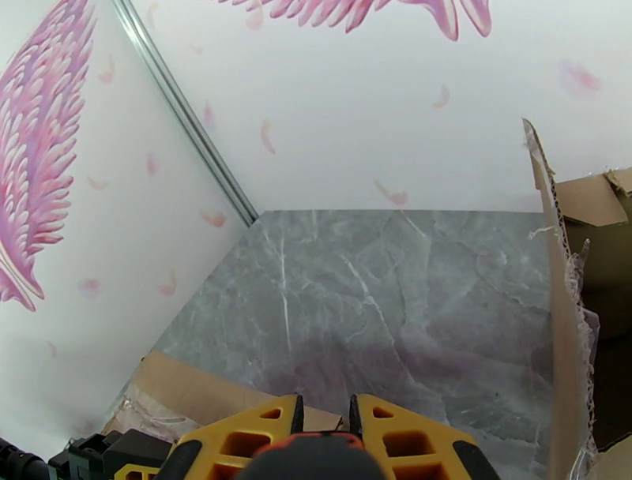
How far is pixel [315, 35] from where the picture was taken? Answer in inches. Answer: 16.4 inches or so.
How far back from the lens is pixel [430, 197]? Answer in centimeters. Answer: The camera is 51.9 centimeters from pixel [430, 197].
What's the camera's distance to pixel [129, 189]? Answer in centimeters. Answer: The camera is 60.1 centimeters from pixel [129, 189].
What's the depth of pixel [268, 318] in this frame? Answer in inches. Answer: About 19.9 inches from the camera.
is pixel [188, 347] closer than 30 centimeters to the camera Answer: No.
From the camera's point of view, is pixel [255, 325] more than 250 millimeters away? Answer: Yes.
